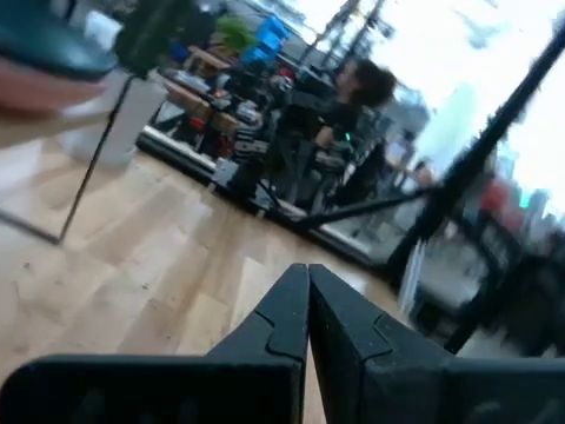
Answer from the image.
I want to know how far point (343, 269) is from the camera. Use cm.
77.2
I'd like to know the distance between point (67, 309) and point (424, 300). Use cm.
75.4
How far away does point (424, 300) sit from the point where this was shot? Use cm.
86.5
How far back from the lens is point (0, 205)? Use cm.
38.4
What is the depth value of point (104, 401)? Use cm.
3.4
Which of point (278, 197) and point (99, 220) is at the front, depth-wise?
point (99, 220)
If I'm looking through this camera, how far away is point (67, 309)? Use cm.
31.7
